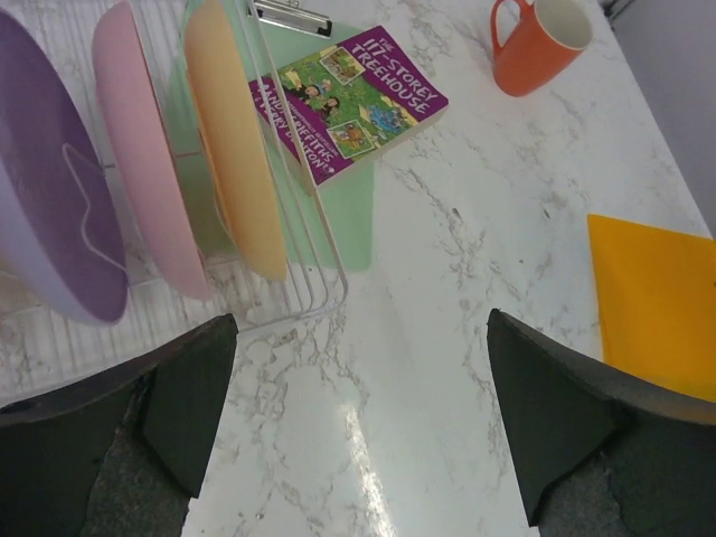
- the pink plate seen at column 125, row 92 sideways distance from gripper: 11.4 centimetres to the left
- the purple plate seen at column 73, row 279 left/right of gripper: left
- the rack seen at column 48, row 351 offset from gripper (L/R): 24.8 centimetres to the left
- range to the purple plate seen at column 73, row 279: 25.3 centimetres
- approach-axis distance from the gripper tips to the rack seen at column 48, row 351: 8.9 centimetres
